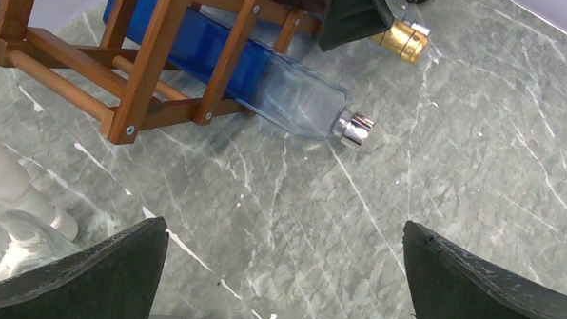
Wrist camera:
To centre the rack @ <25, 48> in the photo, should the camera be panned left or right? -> left
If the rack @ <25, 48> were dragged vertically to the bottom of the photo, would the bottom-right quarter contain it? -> no
